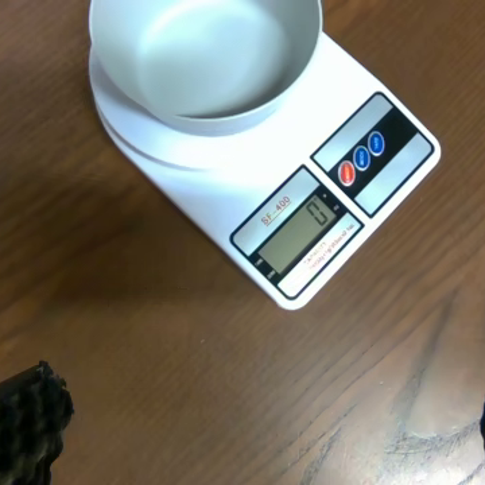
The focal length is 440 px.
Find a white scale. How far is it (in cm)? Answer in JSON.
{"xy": [290, 187], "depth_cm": 27.3}
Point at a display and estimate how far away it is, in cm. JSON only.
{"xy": [313, 217], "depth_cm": 27.3}
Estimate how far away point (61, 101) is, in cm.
29.8
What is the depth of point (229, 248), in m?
0.264
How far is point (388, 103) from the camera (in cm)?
28.9
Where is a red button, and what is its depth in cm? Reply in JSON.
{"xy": [346, 167], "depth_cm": 28.0}
